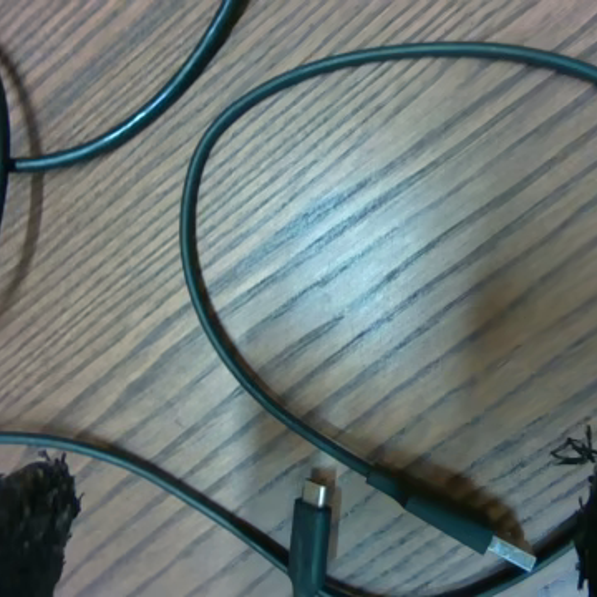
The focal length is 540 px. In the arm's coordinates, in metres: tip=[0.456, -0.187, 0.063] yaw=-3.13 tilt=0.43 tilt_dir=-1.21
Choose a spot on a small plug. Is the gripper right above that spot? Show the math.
Small plug: at (310, 531)
Where the gripper would land: (369, 407)
Offset right in the image: about -0.015 m
Offset up in the image: about -0.033 m
Image right, in the arm's axes = (cos(yaw), sin(yaw)) = (cos(-3.13), sin(-3.13)) = (-1.000, -0.012)
Image up, in the arm's axes = (-sin(yaw), cos(yaw)) = (0.012, -1.000)
Move = offset right * image right + offset up * image up = -0.015 * (-1.000, -0.012) + (-0.033) * (0.012, -1.000) = (0.015, 0.033) m
Target = tip + move = (0.456, -0.187) + (0.015, 0.033) = (0.471, -0.154) m
Length of the move = sqrt(0.015^2 + 0.033^2) = 0.036 m
Lined up (within 0.02 m)? 0.036 >= 0.02, so no
